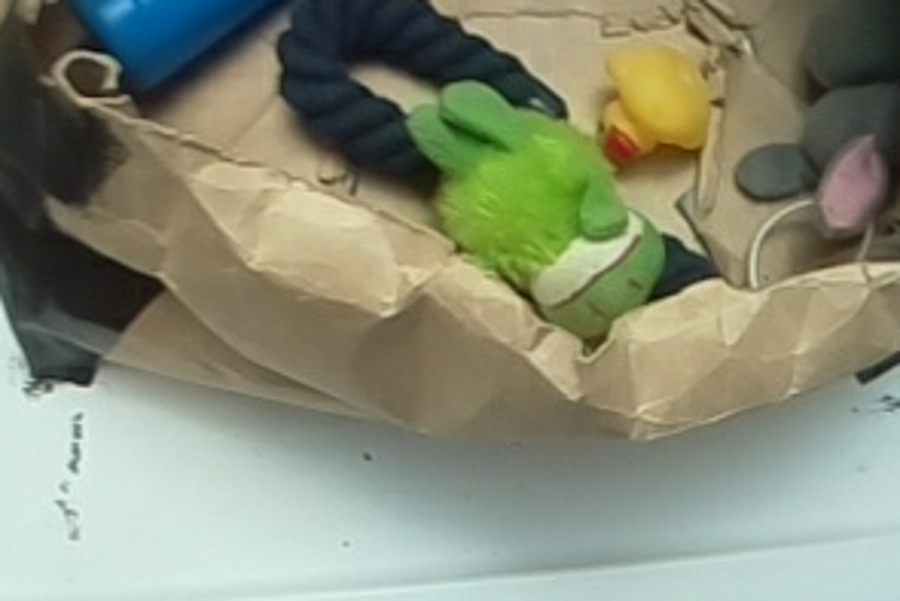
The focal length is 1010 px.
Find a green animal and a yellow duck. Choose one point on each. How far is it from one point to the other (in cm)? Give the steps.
Green animal: at (529, 199), depth ≈ 25.3 cm
Yellow duck: at (657, 108), depth ≈ 27.9 cm
Gap across the image ≈ 5.0 cm
Depth gap = 27.9 - 25.3 = 2.6 cm
Distance = √(gap across the image² + depth gap²) = √(5.0² + 2.6²) = 5.6 cm
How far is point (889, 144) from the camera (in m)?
0.258
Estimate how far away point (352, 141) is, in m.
0.280
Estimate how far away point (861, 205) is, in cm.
25.6
